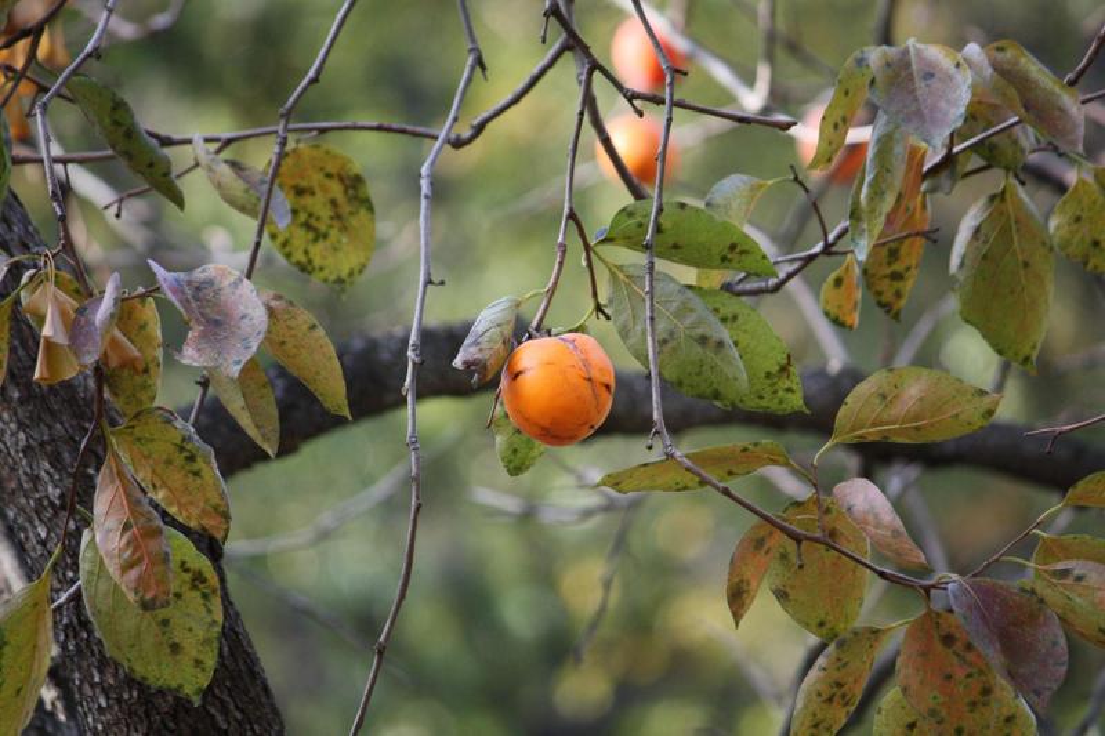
Could you tell me the width of the curled dry leaf at (216, 315)? (Unit: inches) Tell me briefly.
=> roughly 1.7 inches
how wide would u say the ripe persimmon at (558, 387) is
(Unit: inches) Tell me briefly.
=> Maybe 2.1 inches.
Width across the leaf with black spots at (1006, 274), please. (Unit: inches) Tell me briefly.
=> I'd estimate 1.9 inches.
Give the true size of the leaf with black spots at (1006, 274) along its longest axis. (Unit: inches) Tell me briefly.
=> It comes to about 3.8 inches.
How far away from the viewer does the green leaf at (705, 461) sit? (Unit: inches) Tell me briefly.
=> Depth: 36.7 inches.
Work out which of the curled dry leaf at (216, 315) and the leaf with black spots at (1006, 274) is closer to the camera. Tell me briefly.
=> The curled dry leaf is in front.
What's the depth of the ripe persimmon at (558, 387) in this frame? (Unit: inches) Tell me briefly.
=> Estimated at 35.4 inches.
